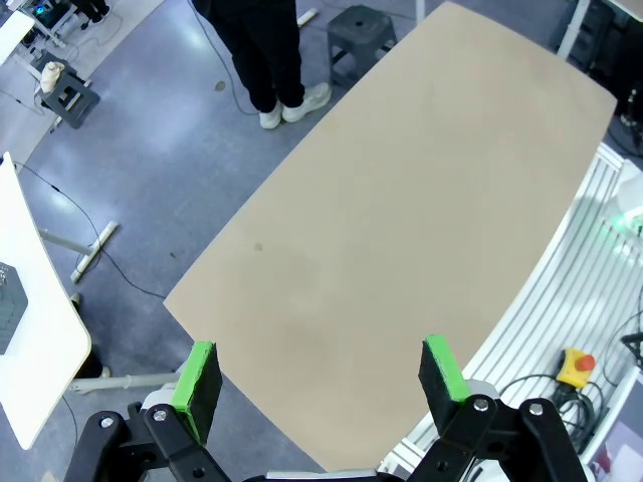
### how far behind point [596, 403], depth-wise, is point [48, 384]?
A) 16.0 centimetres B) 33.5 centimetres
A) 16.0 centimetres

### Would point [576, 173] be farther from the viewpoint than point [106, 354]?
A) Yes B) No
B) No

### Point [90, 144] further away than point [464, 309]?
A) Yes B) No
A) Yes

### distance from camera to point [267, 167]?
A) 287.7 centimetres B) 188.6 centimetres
B) 188.6 centimetres

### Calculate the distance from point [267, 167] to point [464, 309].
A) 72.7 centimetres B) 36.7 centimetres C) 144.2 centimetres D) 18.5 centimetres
C) 144.2 centimetres

